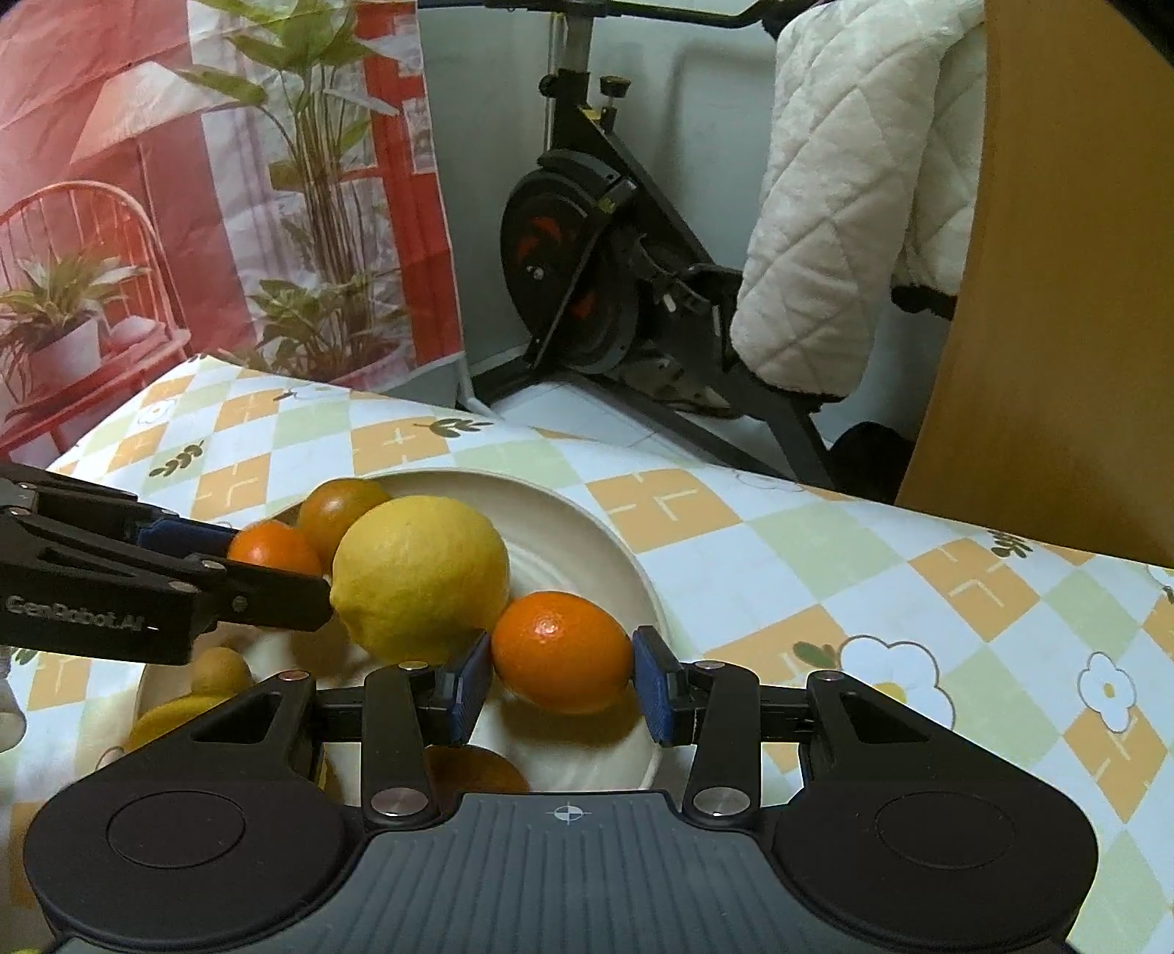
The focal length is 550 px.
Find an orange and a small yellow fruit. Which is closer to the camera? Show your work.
Orange: pixel (556, 647), depth: about 13.3 cm
Small yellow fruit: pixel (422, 568), depth: about 15.5 cm
Comparison: 13.3 < 15.5
Closer: orange
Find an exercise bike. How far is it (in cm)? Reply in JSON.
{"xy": [605, 269], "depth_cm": 98.0}
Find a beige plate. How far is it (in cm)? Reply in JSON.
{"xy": [560, 548], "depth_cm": 20.9}
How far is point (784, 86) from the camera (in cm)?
42.8
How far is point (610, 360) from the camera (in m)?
1.13
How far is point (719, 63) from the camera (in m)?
0.80
